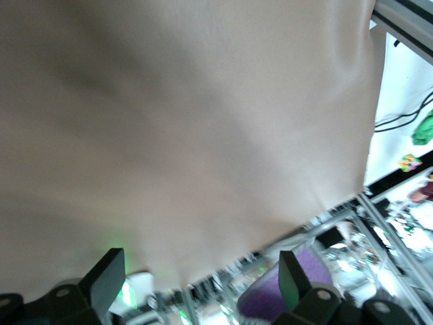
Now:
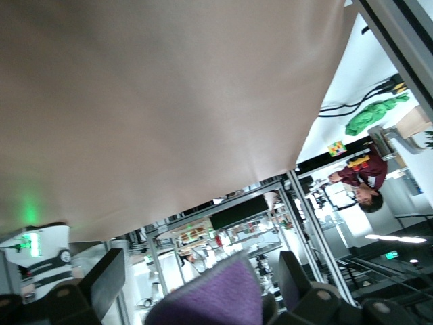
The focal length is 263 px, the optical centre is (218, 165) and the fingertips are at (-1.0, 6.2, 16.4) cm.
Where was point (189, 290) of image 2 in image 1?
[269, 277]
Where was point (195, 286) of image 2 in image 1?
[274, 272]
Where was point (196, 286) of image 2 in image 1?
[275, 273]
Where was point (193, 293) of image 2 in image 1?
[272, 280]
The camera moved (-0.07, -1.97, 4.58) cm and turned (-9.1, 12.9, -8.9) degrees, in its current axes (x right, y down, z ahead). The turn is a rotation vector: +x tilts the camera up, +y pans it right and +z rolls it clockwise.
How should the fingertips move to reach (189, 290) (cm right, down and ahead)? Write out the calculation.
Same point in image 1: (269, 277)
Lens distortion: small
Corrected for the turn = (269, 277) rotated by (9.1, -12.9, 8.9) degrees = (195, 231)
Shift in y = 231 - 290 = -59 px
Pixels from centre = 231 - 165 = 66 px
Depth = (focal length · move down - pixels from centre · move ahead) / shift = (263 · (-1.97) - 66 · 4.58) / (-59) = (-518.11 - 302.28) / (-59) = -820.39 / (-59) = 13.9 cm
Right of the camera = (x - centre x) · depth / focal length = (189 - 218) · 13.9 / 263 = -1.5 cm
Down from the camera = (y - centre y) · depth / focal length = (290 - 165) · 13.9 / 263 = 6.6 cm
Offset = (right, down, depth) - fingertips = (-1.5, 6.6, 13.9) - (-1.0, 6.2, 16.4) = (-0.5, 0.4, -2.5) cm
Between the fingers? maybe
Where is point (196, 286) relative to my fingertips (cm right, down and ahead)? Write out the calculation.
Same point in image 1: (275, 273)
Lens distortion: small
Corrected for the turn = (275, 273) rotated by (9.1, -12.9, 8.9) degrees = (201, 228)
Shift in y = 228 - 286 = -58 px
Pixels from centre = 228 - 165 = 63 px
Depth = (focal length · move down - pixels from centre · move ahead) / shift = (263 · (-1.97) - 63 · 4.58) / (-58) = (-518.11 - 288.54) / (-58) = -806.65 / (-58) = 13.9 cm
Right of the camera = (x - centre x) · depth / focal length = (196 - 218) · 13.9 / 263 = -1.2 cm
Down from the camera = (y - centre y) · depth / focal length = (286 - 165) · 13.9 / 263 = 6.4 cm
Offset = (right, down, depth) - fingertips = (-1.2, 6.4, 13.9) - (-1.0, 6.2, 16.4) = (-0.2, 0.2, -2.5) cm
Between the fingers? maybe
